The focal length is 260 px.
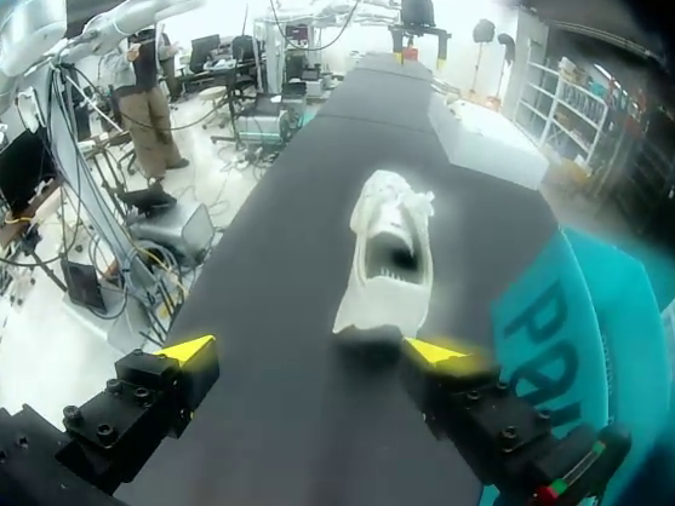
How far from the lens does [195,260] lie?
42.46 inches

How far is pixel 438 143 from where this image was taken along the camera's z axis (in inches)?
24.87

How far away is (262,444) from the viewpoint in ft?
0.615

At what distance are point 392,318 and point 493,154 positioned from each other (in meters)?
0.550

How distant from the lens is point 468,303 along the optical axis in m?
0.309

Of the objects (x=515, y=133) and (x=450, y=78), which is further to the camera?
(x=450, y=78)

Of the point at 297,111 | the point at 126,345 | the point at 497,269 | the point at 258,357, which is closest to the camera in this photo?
the point at 258,357

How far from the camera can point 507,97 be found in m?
3.392

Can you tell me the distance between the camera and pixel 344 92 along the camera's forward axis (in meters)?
0.929

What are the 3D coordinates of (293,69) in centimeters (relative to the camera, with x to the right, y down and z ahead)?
(-55.0, -260.0, 290.6)

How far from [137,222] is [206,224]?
36.7 centimetres

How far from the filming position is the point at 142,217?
974 millimetres

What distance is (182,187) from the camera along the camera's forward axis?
1.669m

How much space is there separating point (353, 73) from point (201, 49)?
4.148m

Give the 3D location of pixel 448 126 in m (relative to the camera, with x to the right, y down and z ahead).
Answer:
(0.301, -0.327, 0.568)

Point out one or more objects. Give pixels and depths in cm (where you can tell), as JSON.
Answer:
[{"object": "shoe", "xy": [392, 264], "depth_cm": 26.1}, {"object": "teal shoebox", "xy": [585, 355]}]

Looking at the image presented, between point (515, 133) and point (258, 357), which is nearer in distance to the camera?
point (258, 357)

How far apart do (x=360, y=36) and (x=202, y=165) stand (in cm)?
351.7
